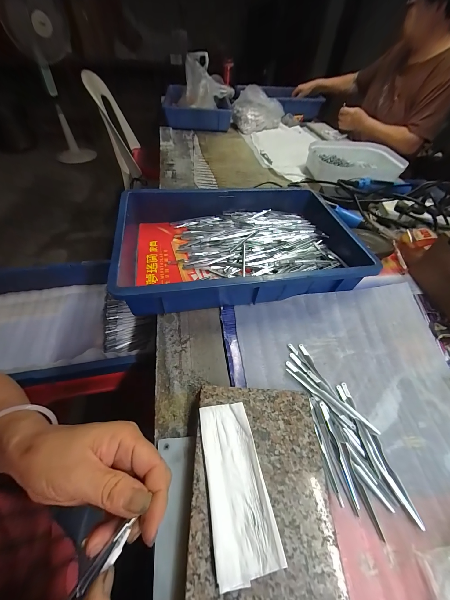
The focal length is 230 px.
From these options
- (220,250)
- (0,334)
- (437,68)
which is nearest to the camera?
(220,250)

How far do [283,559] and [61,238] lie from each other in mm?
2033

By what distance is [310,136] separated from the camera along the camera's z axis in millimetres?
1055

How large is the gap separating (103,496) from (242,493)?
12.4 centimetres

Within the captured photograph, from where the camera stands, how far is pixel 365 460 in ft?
0.873

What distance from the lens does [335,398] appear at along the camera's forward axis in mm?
303

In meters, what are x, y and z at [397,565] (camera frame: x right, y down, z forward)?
(0.164, 0.253, 0.218)

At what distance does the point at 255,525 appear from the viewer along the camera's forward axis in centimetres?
20.1

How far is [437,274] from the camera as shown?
16.97 inches

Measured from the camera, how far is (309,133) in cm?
106.8

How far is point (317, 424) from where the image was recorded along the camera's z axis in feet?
0.934

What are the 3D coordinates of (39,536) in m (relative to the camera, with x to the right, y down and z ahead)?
(-0.190, 0.242, 0.234)

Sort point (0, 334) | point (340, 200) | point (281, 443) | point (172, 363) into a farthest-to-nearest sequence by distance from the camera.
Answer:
point (340, 200), point (0, 334), point (172, 363), point (281, 443)

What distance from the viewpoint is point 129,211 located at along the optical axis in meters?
0.501

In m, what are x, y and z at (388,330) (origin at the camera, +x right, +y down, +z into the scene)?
(0.267, 0.050, 0.373)

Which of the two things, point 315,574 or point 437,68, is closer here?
point 315,574

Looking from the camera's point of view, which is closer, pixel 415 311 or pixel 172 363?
pixel 172 363

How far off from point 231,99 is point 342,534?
5.074ft

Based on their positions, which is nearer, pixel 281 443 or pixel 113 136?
pixel 281 443

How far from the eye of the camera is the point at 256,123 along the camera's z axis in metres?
1.011

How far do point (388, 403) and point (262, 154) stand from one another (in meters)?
0.871

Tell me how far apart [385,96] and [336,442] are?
1323mm

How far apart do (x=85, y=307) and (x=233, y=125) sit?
3.414ft
